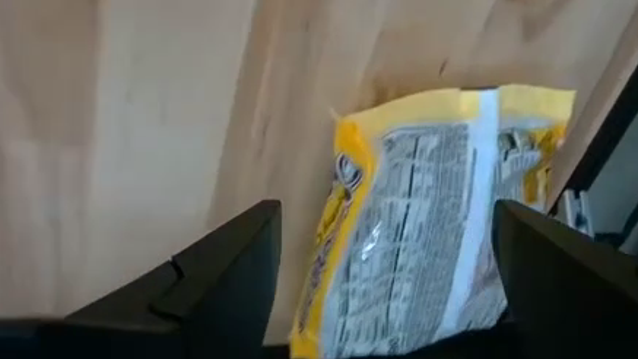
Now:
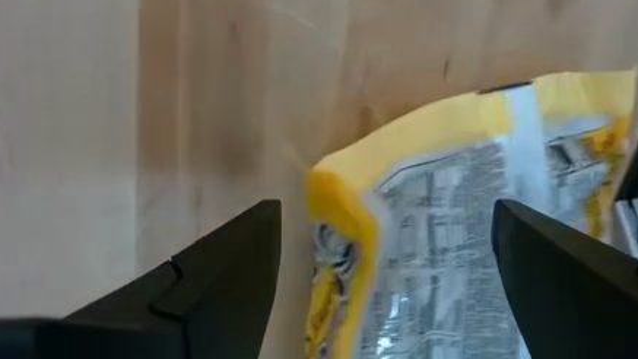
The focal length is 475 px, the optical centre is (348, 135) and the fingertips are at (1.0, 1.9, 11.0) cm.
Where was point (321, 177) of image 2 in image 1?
[347, 125]
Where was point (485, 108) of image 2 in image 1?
[462, 100]
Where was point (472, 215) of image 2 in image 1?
[439, 168]
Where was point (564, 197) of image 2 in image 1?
[505, 170]
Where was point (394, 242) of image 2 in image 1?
[386, 177]
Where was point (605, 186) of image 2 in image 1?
[544, 170]
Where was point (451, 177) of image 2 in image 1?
[431, 142]
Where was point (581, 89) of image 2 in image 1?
[534, 98]
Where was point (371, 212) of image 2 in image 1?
[374, 152]
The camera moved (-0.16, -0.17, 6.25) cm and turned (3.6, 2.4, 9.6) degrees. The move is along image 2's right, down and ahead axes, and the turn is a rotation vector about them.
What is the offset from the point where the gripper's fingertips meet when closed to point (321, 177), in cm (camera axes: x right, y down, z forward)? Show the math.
Match in image 1: (347, 125)
Lens distortion: small
Without the rotation = (347, 125) rotated by (-3.6, -2.4, -9.6) degrees = (328, 157)
Disparity in y = 157 - 177 = -20 px
Pixels from centre = 157 - 135 = 22 px
Depth = (focal length * move down - pixels from centre * move ahead) / disparity = (475 * (-0.17) - 22 * 6.25) / (-20) = (-80.75 - 137.5) / (-20) = -218.25 / (-20) = 10.9 cm
Right of the camera = (x - centre x) * depth / focal length = (321 - 348) * 10.9 / 475 = -0.6 cm
Down from the camera = (y - centre y) * depth / focal length = (177 - 135) * 10.9 / 475 = 1.0 cm
From the fingertips = (right, down, depth) - fingertips = (-0.6, 1.0, 10.9) - (1.0, 1.9, 11.0) = (-1.6, -0.9, -0.1) cm
Would the fingertips close on that exact spot? yes
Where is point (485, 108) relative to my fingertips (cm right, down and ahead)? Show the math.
Match in image 1: (462, 100)
Lens distortion: small
Without the rotation = (462, 100) rotated by (-3.6, -2.4, -9.6) degrees = (436, 113)
Disparity in x = 436 - 485 = -49 px
Pixels from centre = 436 - 348 = 88 px
Depth = (focal length * move right - pixels from centre * move ahead) / disparity = (475 * (-0.16) - 88 * 6.25) / (-49) = (-76 - 550) / (-49) = -626 / (-49) = 12.8 cm
Right of the camera = (x - centre x) * depth / focal length = (485 - 348) * 12.8 / 475 = 3.7 cm
Down from the camera = (y - centre y) * depth / focal length = (108 - 135) * 12.8 / 475 = -0.7 cm
From the fingertips = (right, down, depth) - fingertips = (3.7, -0.7, 12.8) - (1.0, 1.9, 11.0) = (2.7, -2.6, 1.8) cm
Would the fingertips close on that exact spot? no
